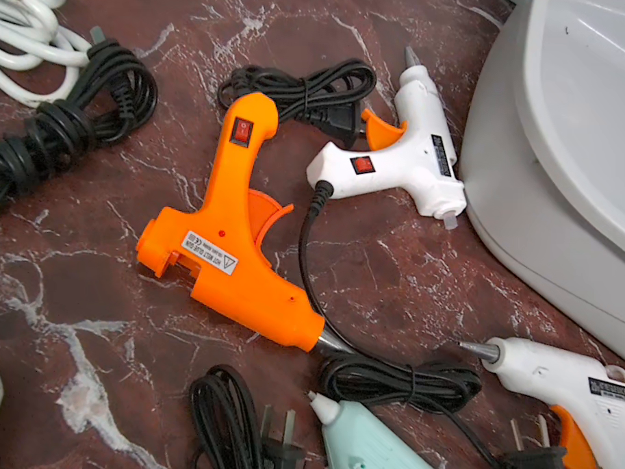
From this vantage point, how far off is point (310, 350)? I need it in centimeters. 25.3 cm.
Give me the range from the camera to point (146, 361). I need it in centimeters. 21.4 cm.
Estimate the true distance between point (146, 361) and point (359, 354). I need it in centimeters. 11.0 cm.
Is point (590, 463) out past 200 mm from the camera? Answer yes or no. Yes.
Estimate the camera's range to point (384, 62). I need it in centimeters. 37.1 cm.
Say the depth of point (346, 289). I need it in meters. 0.278 m.
